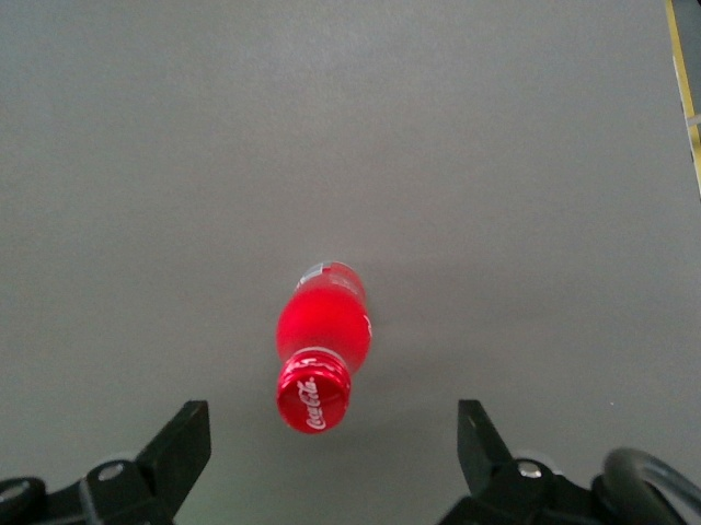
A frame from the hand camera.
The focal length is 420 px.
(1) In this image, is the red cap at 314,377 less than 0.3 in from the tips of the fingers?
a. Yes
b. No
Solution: b. No
